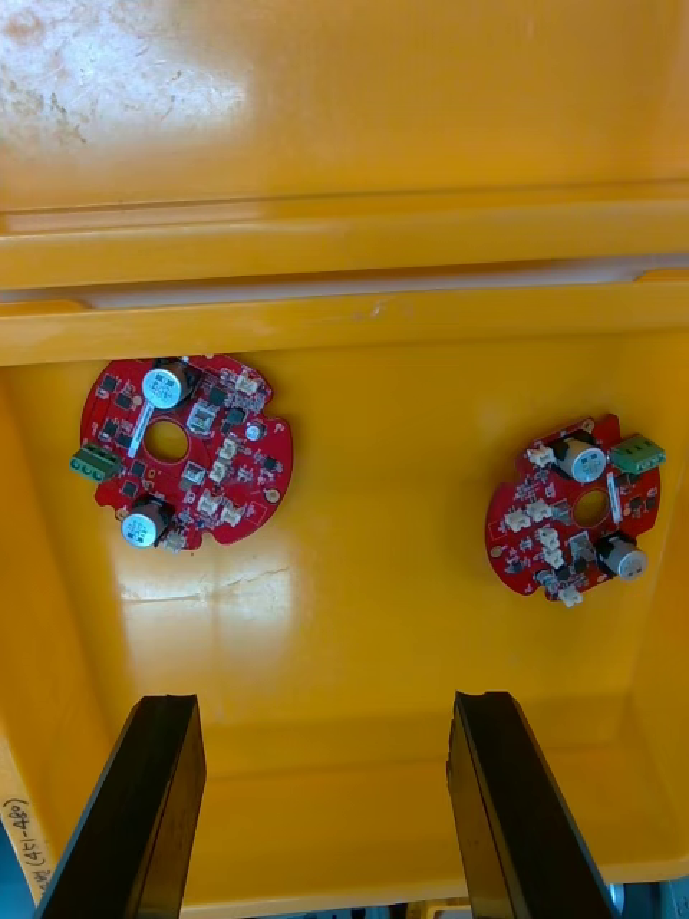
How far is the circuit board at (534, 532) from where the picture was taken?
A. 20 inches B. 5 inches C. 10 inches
C.
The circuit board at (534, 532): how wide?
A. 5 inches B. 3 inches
B.
